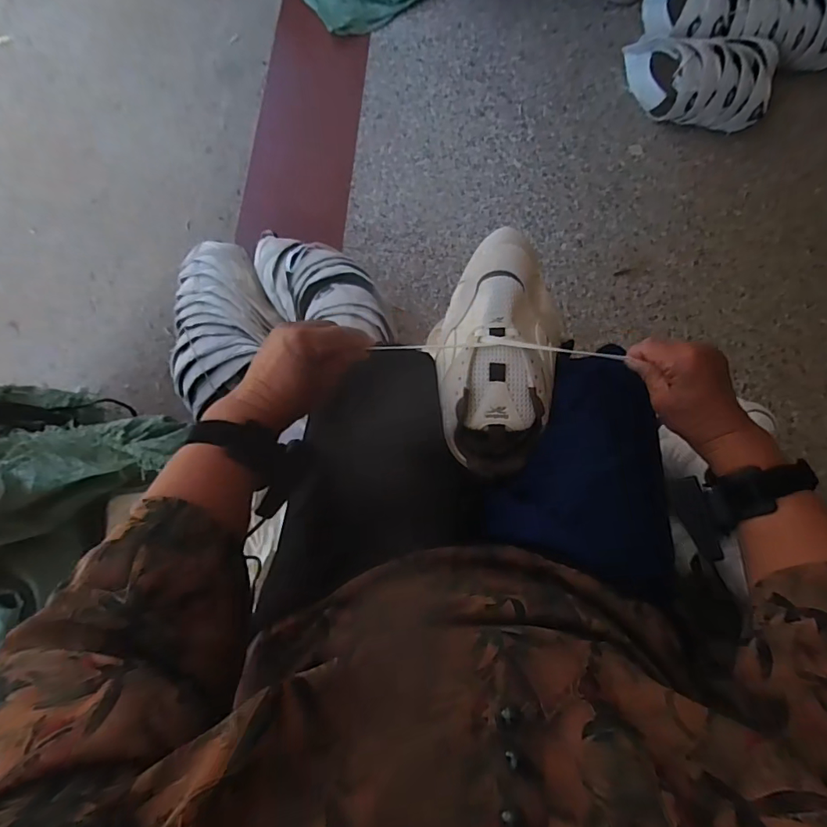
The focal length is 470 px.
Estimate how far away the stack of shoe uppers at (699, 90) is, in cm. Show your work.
Edge pixels: (623, 57), (778, 64)
True size ≈ 35.6 cm
Apparent size = sqrt((778 - 623)^2 + (64 - 57)^2) = 155 px
Distance from the camera = focal length * true size / apparent size = 470 * 35.6 / 155 = 107.9 cm
